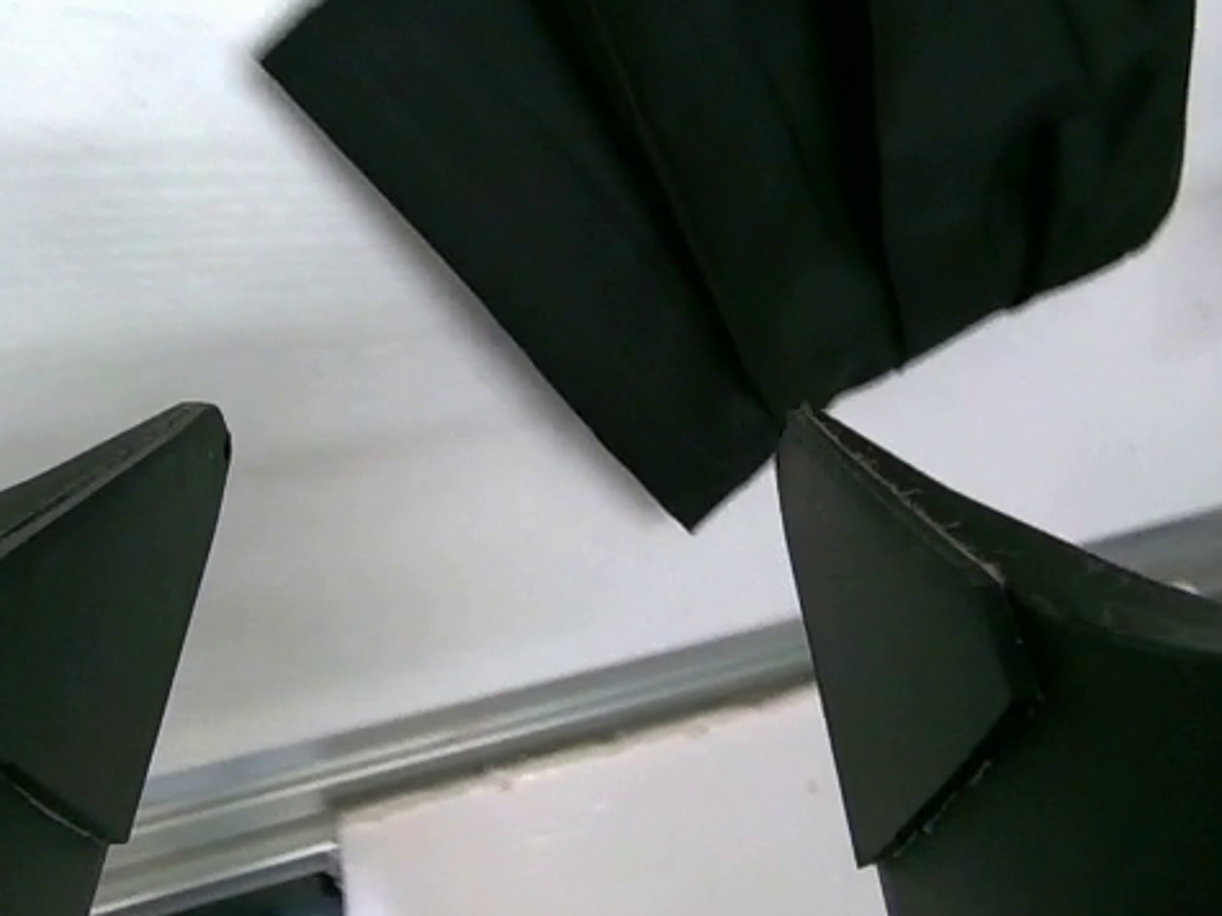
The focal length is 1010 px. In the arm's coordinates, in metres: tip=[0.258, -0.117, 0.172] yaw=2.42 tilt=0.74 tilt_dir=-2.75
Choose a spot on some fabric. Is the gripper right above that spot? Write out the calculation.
Fabric: pixel (767, 68)
Where the gripper would land: (313, 256)
Error right in the picture ≈ 0.129 m
Error up in the picture ≈ 0.053 m
Picture right, in the arm's axes = (cos(yaw), sin(yaw)) = (cos(2.42), sin(2.42)) = (-0.751, 0.661)
Picture up, in the arm's axes = (-sin(yaw), cos(yaw)) = (-0.661, -0.751)
Move = error right × picture right + error up × picture up = 0.129 × (-0.751, 0.661) + 0.053 × (-0.661, -0.751) = (-0.132, 0.045) m
Target = tip + move = (0.258, -0.117) + (-0.132, 0.045) = (0.126, -0.072) m
Distance to move = √((-0.132)² + 0.045²) = 0.139 m
Lined up (within 0.02 m)? 0.139 ≥ 0.02, so no
